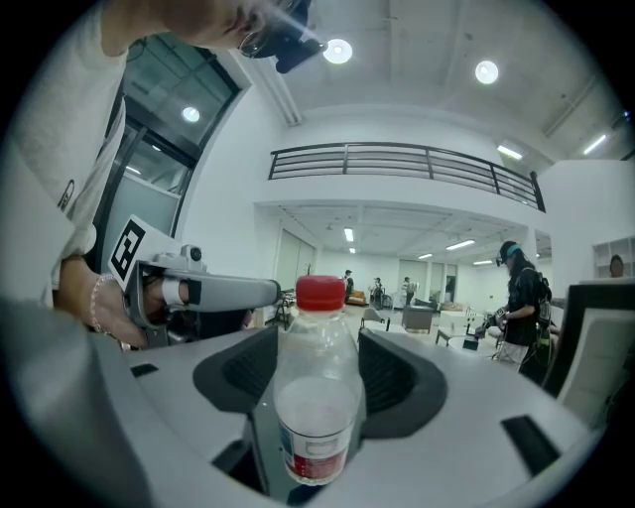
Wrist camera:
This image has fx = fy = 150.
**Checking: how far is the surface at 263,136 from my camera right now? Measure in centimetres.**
The surface at 263,136 sits about 257.4 cm away.

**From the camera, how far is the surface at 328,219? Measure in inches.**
Roughly 154.4 in from the viewpoint.

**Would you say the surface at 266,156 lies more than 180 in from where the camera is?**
no

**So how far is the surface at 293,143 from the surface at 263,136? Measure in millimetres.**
approx 748 mm

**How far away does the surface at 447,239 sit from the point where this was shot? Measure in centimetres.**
Depth: 360.7 cm.

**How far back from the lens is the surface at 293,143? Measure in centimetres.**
304.3 cm from the camera.

